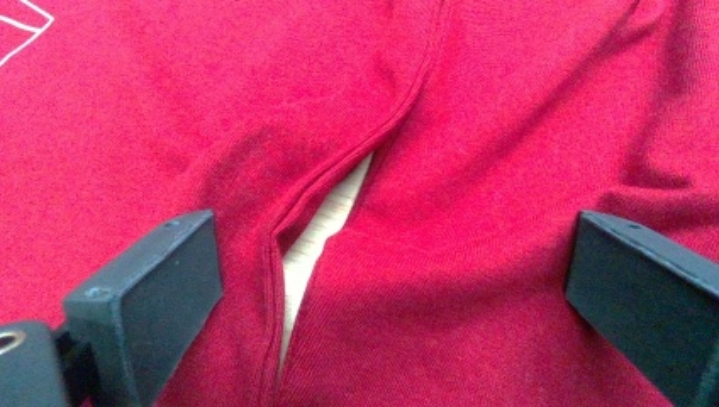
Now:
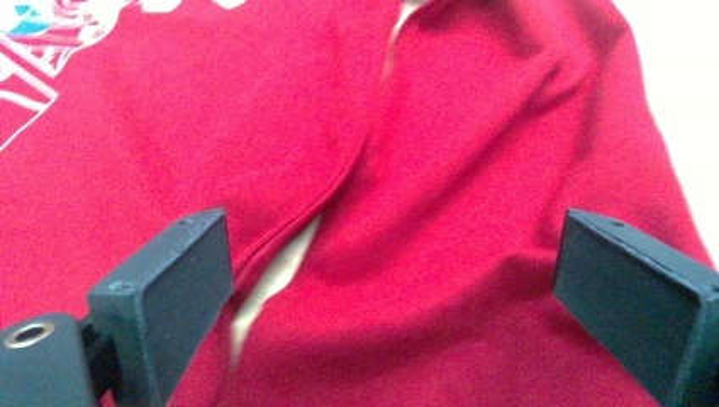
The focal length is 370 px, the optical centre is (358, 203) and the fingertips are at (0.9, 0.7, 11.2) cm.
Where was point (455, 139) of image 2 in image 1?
[524, 77]
